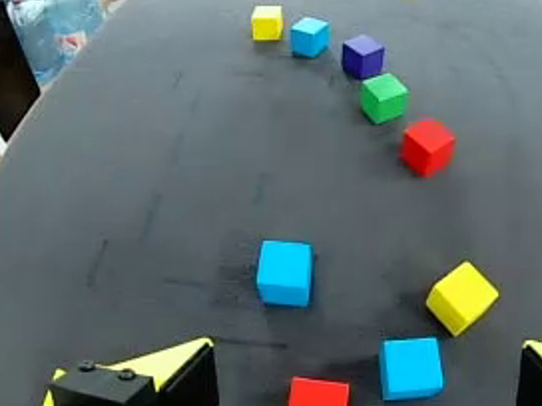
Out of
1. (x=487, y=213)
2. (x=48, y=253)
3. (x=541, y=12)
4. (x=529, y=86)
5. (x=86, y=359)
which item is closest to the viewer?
(x=86, y=359)

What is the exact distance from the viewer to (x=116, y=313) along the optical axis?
279mm

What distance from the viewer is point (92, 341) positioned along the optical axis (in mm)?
267

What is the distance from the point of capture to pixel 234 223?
12.34 inches

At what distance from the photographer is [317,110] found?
382 millimetres

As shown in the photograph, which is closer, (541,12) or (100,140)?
(100,140)

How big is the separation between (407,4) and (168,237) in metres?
0.433

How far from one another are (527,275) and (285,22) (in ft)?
1.306

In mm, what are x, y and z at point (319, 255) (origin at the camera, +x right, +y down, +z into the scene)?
(34, 37, 290)

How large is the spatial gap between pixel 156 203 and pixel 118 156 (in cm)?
7.6

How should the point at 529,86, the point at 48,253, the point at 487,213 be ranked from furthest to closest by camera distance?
the point at 529,86 > the point at 48,253 > the point at 487,213

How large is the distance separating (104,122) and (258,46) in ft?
0.624

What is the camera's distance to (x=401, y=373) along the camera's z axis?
20.6 cm

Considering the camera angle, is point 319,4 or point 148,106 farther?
point 319,4

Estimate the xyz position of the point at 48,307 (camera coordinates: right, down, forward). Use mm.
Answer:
(-175, 78, 285)

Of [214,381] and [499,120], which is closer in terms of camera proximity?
[214,381]

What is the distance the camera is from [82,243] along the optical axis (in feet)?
1.040

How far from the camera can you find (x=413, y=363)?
0.682ft

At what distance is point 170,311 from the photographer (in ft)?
0.905

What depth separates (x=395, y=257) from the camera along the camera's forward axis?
11.09 inches

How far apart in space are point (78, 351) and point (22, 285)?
8.5 cm

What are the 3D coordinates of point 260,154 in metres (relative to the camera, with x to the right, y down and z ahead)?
(-0.010, -0.041, 0.354)

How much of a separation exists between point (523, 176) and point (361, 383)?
0.224 m
